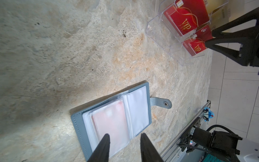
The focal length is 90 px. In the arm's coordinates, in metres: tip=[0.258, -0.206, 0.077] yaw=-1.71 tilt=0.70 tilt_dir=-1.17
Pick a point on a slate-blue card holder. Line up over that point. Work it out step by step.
Slate-blue card holder: pixel (78, 120)
Where the gripper would land: (101, 117)
Error right in the picture ~ -0.032 m
Error up in the picture ~ 0.003 m
Picture right, in the arm's axes = (cos(yaw), sin(yaw)) = (cos(-1.71), sin(-1.71)) = (-0.139, -0.990)
Picture up, in the arm's axes = (-sin(yaw), cos(yaw)) = (0.990, -0.139)
Move = error right * picture right + error up * picture up = -0.032 * (-0.139, -0.990) + 0.003 * (0.990, -0.139) = (0.007, 0.031) m
Target = tip + move = (0.258, -0.206) + (0.007, 0.031) = (0.265, -0.175) m
Length of the move = sqrt(0.007**2 + 0.031**2) = 0.032 m
Lined up before the move (within 0.02 m)? 0.032 >= 0.02, so no
